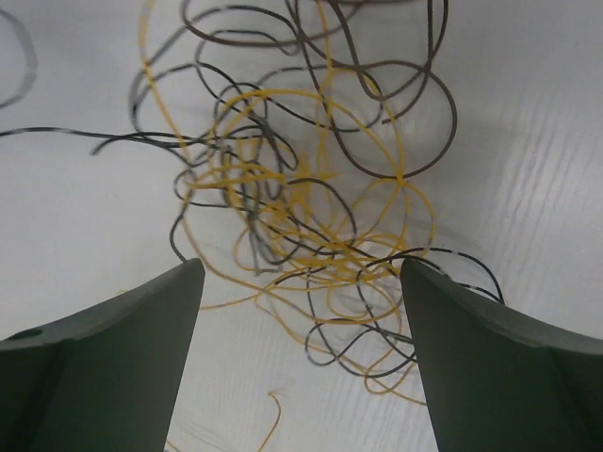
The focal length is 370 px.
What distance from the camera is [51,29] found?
24.5cm

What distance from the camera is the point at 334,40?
0.193 metres

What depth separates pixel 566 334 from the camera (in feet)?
0.251

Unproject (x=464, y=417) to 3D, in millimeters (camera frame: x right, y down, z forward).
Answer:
(40, 49, 92)

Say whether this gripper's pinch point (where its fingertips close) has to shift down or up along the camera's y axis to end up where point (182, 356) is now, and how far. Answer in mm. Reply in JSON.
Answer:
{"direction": "down", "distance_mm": 28}

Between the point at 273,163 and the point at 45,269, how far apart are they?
0.226m

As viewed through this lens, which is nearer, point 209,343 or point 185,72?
point 185,72

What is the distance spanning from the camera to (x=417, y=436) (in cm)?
22.5

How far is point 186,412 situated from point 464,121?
285 millimetres

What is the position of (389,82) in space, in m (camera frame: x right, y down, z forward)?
(0.042, -0.071, 0.183)

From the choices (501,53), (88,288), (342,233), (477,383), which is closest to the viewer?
(477,383)

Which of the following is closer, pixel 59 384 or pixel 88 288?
pixel 59 384

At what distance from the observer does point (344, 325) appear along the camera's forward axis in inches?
8.84

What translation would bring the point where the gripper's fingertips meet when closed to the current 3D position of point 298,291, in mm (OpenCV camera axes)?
(-3, 24, 79)

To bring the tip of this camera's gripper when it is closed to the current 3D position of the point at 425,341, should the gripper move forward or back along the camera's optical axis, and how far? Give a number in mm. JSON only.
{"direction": "back", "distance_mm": 29}

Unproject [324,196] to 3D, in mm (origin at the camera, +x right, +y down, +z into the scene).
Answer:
(11, -16, 204)

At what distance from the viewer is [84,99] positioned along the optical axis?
250mm

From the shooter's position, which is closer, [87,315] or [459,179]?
[87,315]

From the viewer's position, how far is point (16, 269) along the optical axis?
312mm

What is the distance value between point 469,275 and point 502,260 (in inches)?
0.66

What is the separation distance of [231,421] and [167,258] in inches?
5.19

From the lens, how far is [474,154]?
0.175m

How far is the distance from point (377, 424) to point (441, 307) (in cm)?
16.2

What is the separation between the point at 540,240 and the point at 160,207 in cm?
22.2

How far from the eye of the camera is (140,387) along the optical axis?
0.095m

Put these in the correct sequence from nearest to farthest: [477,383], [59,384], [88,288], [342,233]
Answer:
[59,384]
[477,383]
[342,233]
[88,288]

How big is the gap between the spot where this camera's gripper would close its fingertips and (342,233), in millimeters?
61
